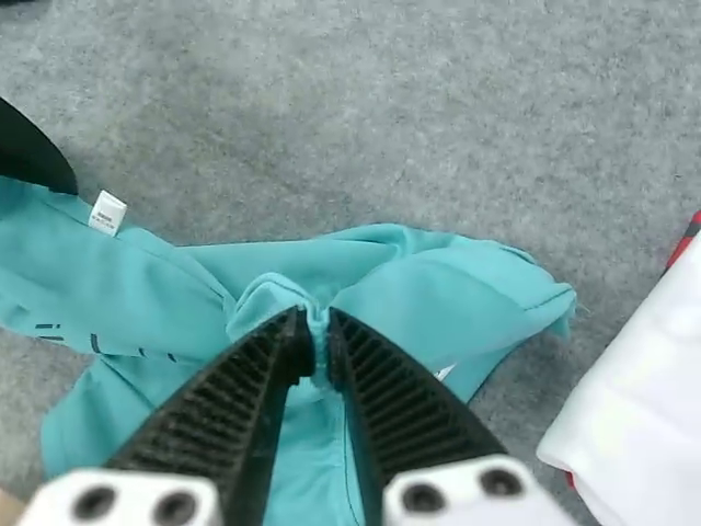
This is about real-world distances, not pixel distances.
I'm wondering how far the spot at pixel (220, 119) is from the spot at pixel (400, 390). Approximately 20.5 centimetres.
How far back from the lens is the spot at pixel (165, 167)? 26.2 centimetres, roughly.
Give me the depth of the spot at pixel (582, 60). About 25.3 centimetres from the camera.
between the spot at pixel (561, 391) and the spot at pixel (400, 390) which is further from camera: Looks like the spot at pixel (561, 391).
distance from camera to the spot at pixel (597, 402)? It's roughly 18.9 centimetres from the lens.
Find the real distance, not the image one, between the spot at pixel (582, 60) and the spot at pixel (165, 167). Close to 22.1 centimetres.
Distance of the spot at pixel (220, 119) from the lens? Maybe 26.4 centimetres.
